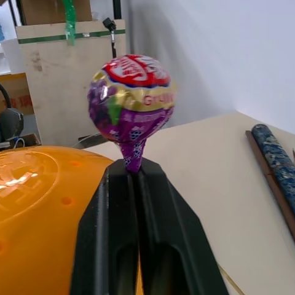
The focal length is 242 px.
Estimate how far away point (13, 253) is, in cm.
8.5
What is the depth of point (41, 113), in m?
0.963
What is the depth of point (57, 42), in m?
0.891
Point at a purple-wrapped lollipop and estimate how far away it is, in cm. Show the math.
Pixel: (130, 101)
Opposite edges: (100, 132), (170, 81)
Span in the image = sqrt((170 - 100)^2 + (132 - 81)^2) = 87 px
Real span: about 2.9 cm
Depth = focal length * real span / span in the image = 242 * 2.9 / 87 = 8.1 cm
